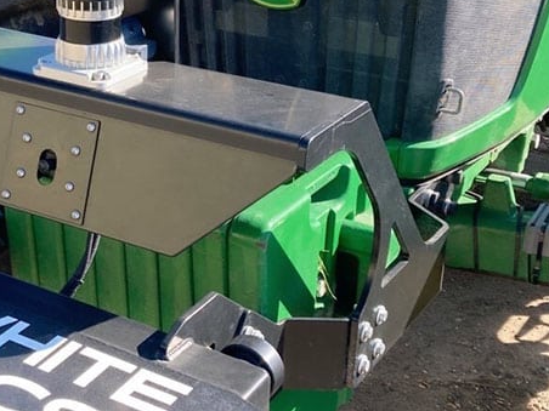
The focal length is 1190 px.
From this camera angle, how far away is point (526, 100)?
2712 millimetres

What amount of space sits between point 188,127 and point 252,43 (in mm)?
774

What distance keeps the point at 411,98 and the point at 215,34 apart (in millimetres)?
455

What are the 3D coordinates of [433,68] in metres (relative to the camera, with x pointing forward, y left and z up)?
(2.45, -0.32, 0.28)

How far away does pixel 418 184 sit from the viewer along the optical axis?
103 inches

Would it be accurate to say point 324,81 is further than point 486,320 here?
No

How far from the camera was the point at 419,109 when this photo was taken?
98.1 inches

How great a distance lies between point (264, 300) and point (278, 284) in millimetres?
42

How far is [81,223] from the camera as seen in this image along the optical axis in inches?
79.8

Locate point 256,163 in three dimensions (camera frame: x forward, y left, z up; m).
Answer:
(1.80, 0.03, 0.06)

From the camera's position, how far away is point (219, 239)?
225 centimetres

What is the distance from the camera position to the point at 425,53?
243 cm

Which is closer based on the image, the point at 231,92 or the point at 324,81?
the point at 231,92

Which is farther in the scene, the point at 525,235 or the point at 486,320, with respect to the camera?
the point at 486,320

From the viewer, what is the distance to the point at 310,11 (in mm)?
2476

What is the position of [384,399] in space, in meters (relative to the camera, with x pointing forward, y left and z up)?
(3.36, -0.30, -0.54)

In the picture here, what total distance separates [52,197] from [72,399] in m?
0.45

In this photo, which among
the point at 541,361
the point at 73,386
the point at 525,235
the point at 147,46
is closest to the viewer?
the point at 73,386

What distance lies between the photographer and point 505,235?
9.18ft

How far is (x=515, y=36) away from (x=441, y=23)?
249mm

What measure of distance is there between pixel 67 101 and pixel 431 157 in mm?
873

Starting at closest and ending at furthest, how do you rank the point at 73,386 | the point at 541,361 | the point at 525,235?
the point at 73,386 → the point at 525,235 → the point at 541,361

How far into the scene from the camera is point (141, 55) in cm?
201
